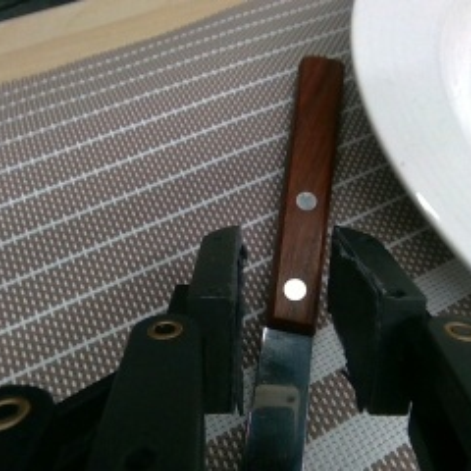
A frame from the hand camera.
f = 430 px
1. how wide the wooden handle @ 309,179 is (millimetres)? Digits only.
13
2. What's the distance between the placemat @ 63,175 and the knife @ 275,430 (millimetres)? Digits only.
99
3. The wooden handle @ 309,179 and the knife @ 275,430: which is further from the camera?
wooden handle
